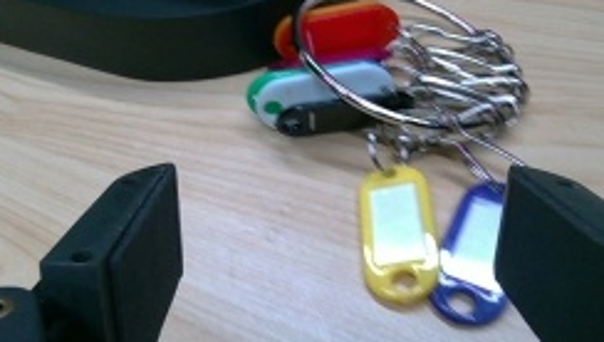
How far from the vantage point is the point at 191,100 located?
21.3cm

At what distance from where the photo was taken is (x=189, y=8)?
0.260 m

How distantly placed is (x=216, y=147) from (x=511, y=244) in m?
0.122

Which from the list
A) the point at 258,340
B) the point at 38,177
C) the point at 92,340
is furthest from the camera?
the point at 38,177

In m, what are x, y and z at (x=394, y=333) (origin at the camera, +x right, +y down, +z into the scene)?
(0.024, 0.043, 0.141)

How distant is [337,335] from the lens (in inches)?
5.55

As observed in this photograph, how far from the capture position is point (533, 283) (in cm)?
8.8

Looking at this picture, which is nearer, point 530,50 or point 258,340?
point 258,340

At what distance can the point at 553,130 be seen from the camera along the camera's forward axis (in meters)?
0.188

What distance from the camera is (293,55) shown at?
0.706ft

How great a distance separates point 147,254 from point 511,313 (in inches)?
4.05

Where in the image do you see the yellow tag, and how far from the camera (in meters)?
[397,226], 0.157 meters

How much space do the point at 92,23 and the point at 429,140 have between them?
13.7cm

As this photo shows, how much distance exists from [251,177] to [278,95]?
0.096 feet

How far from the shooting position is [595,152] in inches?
7.06

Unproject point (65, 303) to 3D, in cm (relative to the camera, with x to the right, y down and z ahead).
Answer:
(-3.0, 1.7, 6.7)

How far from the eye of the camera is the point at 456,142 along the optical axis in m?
0.177

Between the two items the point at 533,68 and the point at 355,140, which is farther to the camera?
the point at 533,68
